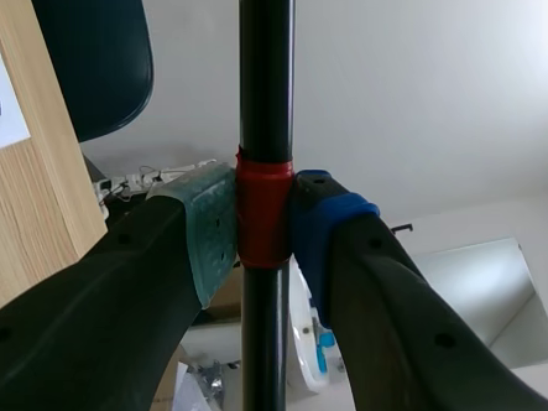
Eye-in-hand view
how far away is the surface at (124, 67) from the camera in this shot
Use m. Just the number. 0.58
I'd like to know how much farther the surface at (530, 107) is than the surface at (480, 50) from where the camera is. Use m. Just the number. 0.23
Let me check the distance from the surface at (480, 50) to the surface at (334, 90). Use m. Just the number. 0.49
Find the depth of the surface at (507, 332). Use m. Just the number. 2.13
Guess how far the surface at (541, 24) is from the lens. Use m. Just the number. 1.38
